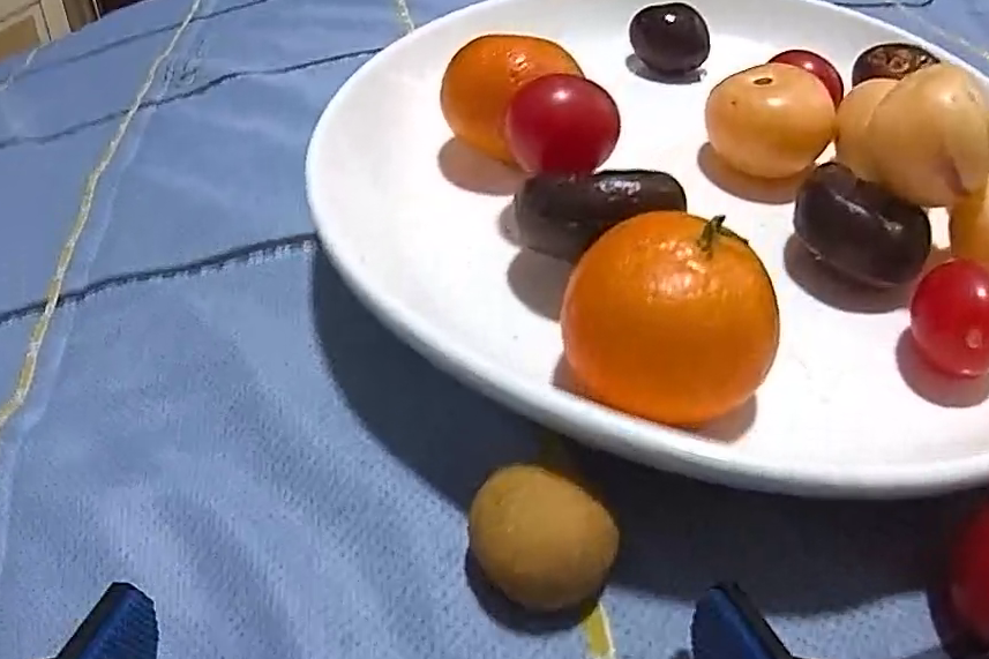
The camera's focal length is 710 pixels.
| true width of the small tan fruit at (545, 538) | 29 mm. |
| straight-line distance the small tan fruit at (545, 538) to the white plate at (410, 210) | 118 mm. |
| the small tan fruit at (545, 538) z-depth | 123 mm. |
